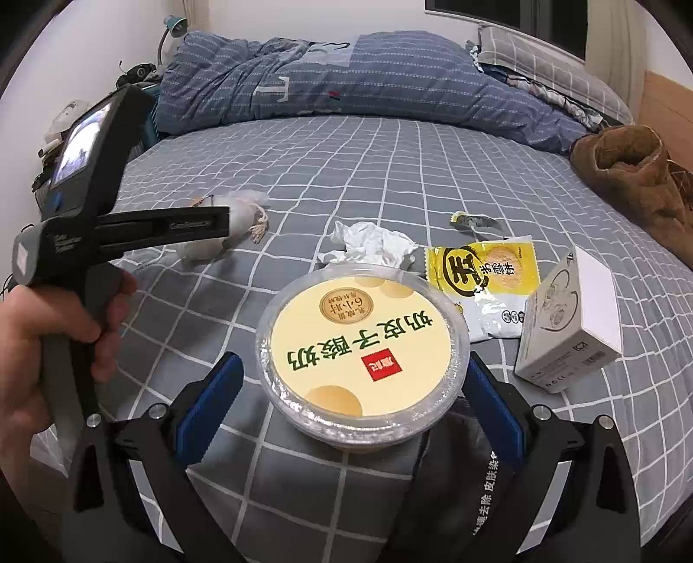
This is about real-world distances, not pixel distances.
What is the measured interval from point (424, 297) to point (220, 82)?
96.1 centimetres

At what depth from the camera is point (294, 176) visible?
1.188 feet

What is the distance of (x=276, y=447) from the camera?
0.403 feet

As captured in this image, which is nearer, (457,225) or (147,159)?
(457,225)

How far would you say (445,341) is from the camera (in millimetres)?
101

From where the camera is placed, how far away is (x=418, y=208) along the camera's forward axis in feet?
0.953

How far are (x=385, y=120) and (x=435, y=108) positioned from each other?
15.0 cm

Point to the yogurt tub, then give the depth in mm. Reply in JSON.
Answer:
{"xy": [361, 351], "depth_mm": 97}

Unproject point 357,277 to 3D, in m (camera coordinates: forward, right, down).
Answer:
(0.129, 0.002, -0.002)

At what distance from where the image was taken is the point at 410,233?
25.3 cm

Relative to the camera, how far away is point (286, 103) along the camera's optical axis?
667mm

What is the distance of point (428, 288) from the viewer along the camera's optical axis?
0.125 meters

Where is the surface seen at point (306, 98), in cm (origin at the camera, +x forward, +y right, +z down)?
(64.8, -13.8, -54.5)

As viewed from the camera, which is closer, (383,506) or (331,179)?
(383,506)

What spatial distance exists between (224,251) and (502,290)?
248 millimetres

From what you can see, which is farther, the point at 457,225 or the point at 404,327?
the point at 457,225

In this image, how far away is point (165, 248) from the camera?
24.5 centimetres

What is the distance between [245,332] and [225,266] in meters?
0.076
